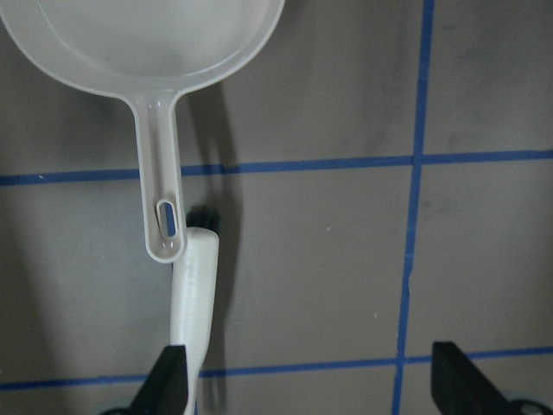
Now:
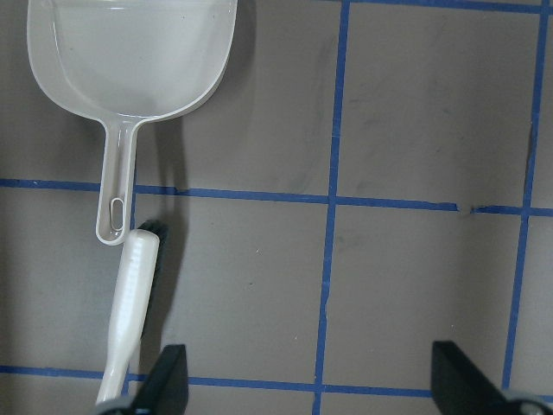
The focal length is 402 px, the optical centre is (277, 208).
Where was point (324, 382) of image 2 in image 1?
[407, 355]
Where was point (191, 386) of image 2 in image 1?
[263, 375]
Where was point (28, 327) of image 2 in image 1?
[70, 339]
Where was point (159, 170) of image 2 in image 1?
[199, 146]
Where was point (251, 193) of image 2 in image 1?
[318, 161]
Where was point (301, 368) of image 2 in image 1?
[381, 344]
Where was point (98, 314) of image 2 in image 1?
[149, 317]
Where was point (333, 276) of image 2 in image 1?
[417, 247]
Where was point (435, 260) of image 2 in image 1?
[534, 218]
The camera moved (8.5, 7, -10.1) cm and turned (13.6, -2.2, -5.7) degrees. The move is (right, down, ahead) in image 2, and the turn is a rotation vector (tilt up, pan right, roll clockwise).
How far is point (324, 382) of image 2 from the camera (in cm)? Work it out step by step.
Same point in image 1: (407, 355)
Lens distortion: small
With the camera's turn undone = (407, 355) rotated by (-13.6, 2.2, 5.7) degrees = (420, 495)
Parallax in y = 495 - 382 = 113 px
Pixels from centre = 495 - 208 = 287 px
Depth = (focal length * move down - pixels from centre * move ahead) / parallax = (402 * 7 - 287 * (-10.1)) / 113 = (2814 - (-2898.7)) / 113 = 5712.7 / 113 = 50.6 cm
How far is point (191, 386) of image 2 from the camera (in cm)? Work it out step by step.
Same point in image 1: (263, 375)
Lens distortion: small
With the camera's turn undone = (263, 375) rotated by (-13.6, 2.2, 5.7) degrees = (254, 499)
Parallax in y = 499 - 386 = 113 px
Pixels from centre = 499 - 208 = 291 px
Depth = (focal length * move down - pixels from centre * move ahead) / parallax = (402 * 7 - 291 * (-10.1)) / 113 = (2814 - (-2939.1)) / 113 = 5753.1 / 113 = 50.9 cm
